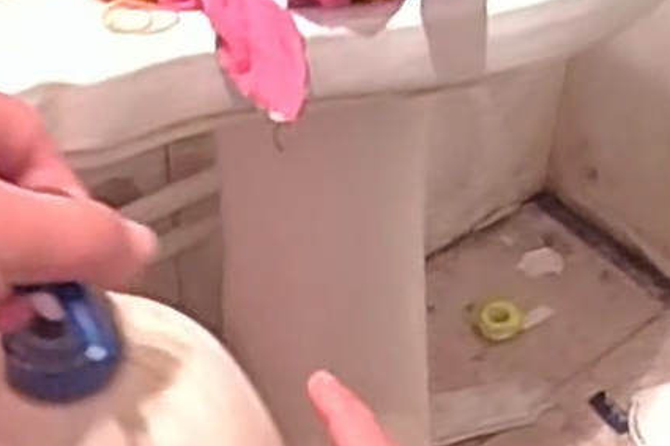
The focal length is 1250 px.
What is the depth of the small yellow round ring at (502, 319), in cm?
130.4
